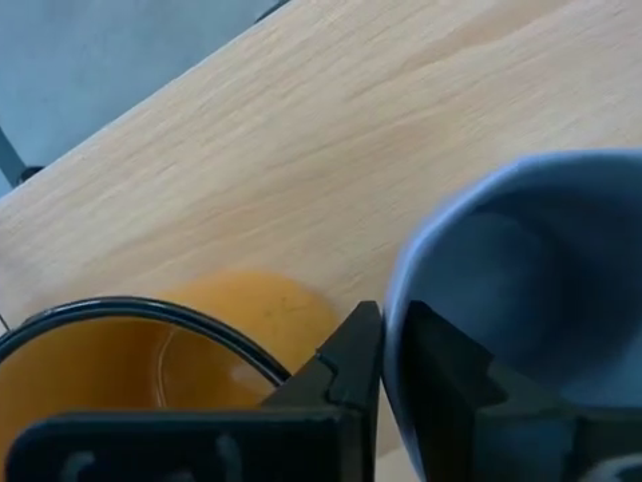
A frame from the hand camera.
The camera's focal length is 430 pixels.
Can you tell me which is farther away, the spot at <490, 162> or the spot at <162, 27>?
spot at <162, 27>
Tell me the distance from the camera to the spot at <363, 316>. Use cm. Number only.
9.4
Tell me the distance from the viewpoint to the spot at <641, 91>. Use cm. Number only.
16.4
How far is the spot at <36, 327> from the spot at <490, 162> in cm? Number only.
16.4
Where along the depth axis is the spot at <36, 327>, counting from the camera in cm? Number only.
11.0
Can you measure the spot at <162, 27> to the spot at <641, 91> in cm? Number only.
128.6
